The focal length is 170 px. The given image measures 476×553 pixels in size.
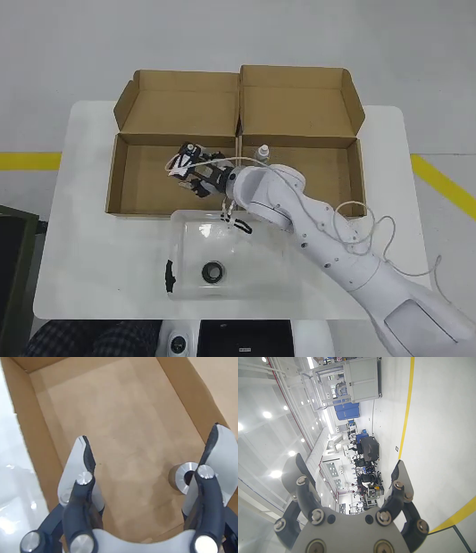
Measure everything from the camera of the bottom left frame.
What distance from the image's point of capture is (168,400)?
0.796 feet

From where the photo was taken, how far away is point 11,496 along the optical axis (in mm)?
259

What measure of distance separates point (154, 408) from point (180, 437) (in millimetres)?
60

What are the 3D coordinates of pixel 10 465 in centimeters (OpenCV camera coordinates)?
(-15.4, 1.4, 26.6)

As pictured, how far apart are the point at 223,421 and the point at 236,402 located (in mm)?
41

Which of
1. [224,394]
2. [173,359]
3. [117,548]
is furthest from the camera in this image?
[173,359]

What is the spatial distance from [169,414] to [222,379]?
89mm

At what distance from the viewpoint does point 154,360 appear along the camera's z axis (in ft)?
0.82

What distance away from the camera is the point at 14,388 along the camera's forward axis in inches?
8.54

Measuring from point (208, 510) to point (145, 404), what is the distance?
20.6 cm

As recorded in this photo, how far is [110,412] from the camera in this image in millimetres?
252

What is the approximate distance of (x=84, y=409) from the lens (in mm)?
257

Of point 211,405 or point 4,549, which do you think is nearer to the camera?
point 211,405

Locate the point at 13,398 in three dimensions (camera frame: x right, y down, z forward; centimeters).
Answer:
(-12.3, -6.6, 20.6)

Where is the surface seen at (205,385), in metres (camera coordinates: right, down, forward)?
(0.100, -0.083, 0.174)

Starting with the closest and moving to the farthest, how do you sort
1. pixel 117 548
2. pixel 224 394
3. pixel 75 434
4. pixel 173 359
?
pixel 117 548 < pixel 224 394 < pixel 173 359 < pixel 75 434

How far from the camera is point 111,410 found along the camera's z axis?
25.2 cm

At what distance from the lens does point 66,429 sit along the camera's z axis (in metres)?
0.26

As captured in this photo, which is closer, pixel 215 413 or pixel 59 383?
pixel 215 413

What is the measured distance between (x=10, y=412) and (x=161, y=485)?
252 millimetres

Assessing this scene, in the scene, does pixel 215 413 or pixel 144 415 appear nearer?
pixel 215 413

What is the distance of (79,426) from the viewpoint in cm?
25.6

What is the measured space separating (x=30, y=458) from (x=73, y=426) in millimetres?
85
